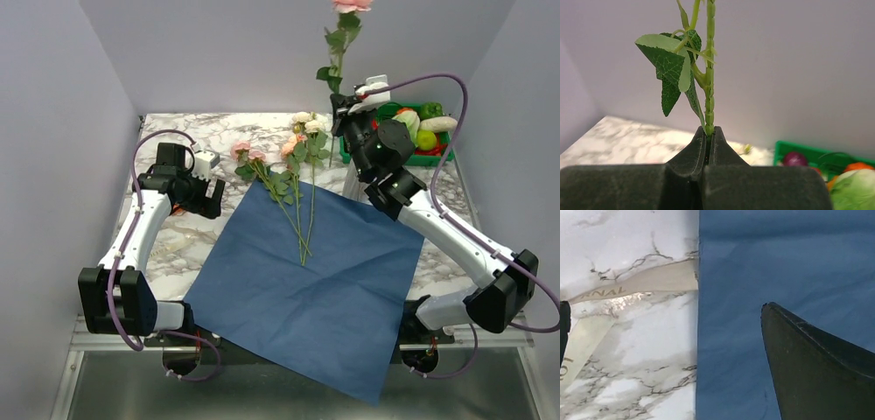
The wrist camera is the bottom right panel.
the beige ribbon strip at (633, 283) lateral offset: left by 0.03 m
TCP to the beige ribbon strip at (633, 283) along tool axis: 0.09 m
